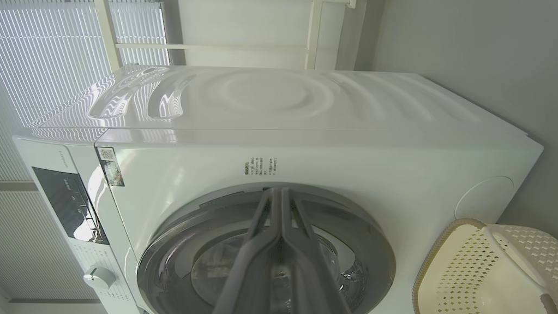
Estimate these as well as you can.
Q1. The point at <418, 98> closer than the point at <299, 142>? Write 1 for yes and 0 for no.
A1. 0

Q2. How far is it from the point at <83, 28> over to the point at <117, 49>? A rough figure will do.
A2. 0.2 metres

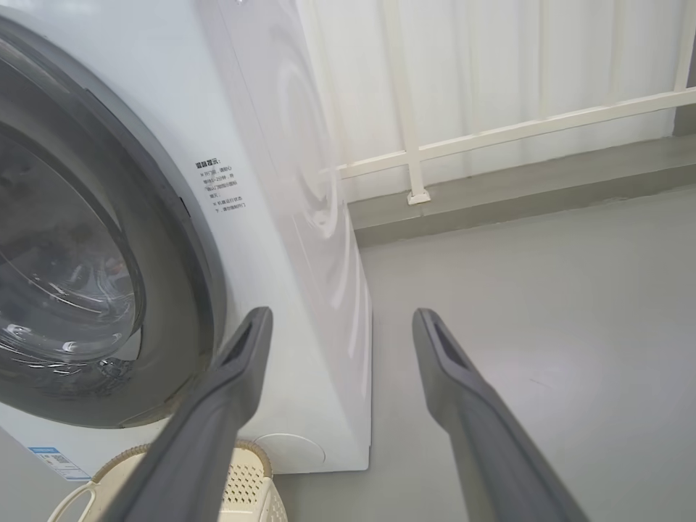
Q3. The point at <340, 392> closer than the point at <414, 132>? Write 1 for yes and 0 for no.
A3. 1

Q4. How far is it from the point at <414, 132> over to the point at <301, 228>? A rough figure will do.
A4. 0.9 metres

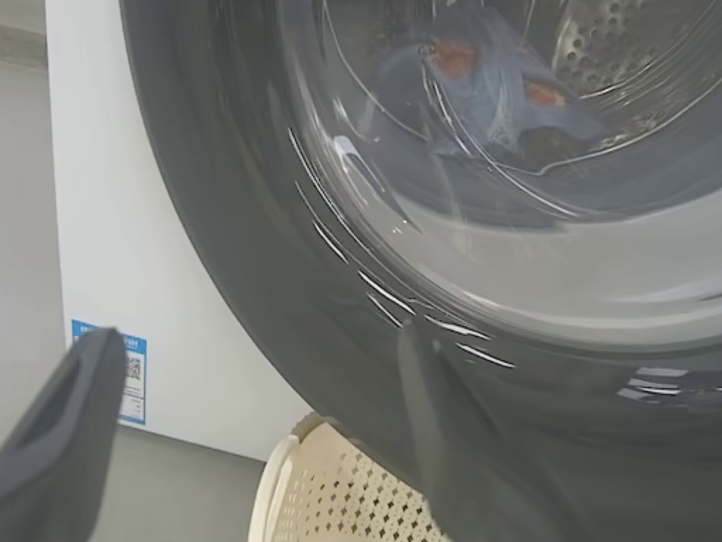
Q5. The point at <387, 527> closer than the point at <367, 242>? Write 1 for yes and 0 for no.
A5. 0

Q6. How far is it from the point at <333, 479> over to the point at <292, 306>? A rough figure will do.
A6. 0.2 metres

